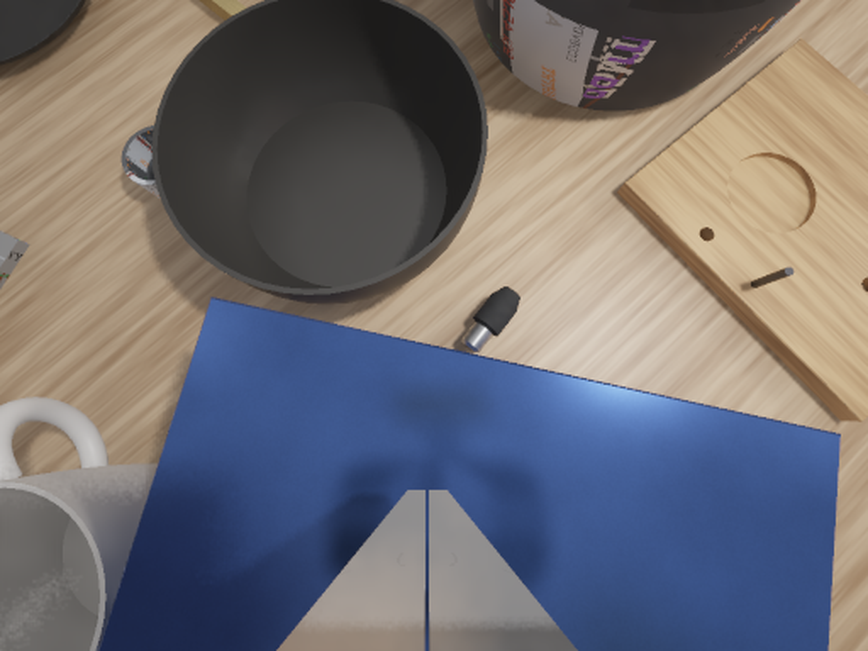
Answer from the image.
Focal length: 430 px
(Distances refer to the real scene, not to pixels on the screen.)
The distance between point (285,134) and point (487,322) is 16 cm.
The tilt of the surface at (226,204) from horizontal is 62°.
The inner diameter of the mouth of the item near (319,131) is 14 cm.
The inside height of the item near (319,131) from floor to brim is 5 cm.
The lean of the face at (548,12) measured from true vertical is 4°.
